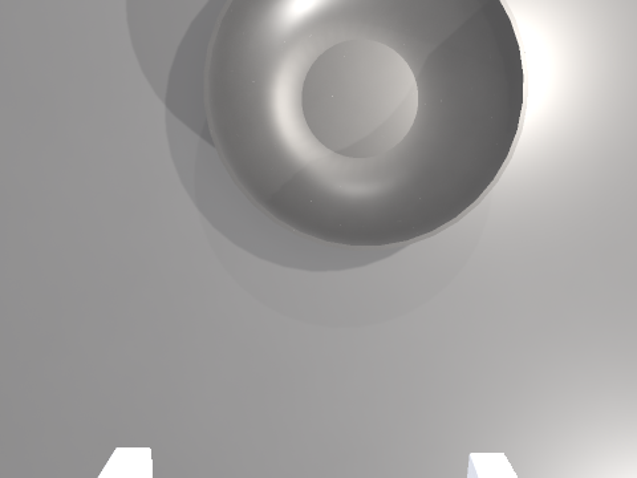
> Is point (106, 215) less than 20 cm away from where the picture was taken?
No
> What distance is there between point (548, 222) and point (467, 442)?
About 16.5 cm
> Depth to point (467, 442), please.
About 44.3 cm
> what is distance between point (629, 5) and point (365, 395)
About 31.7 cm
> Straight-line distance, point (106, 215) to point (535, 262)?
About 29.4 cm
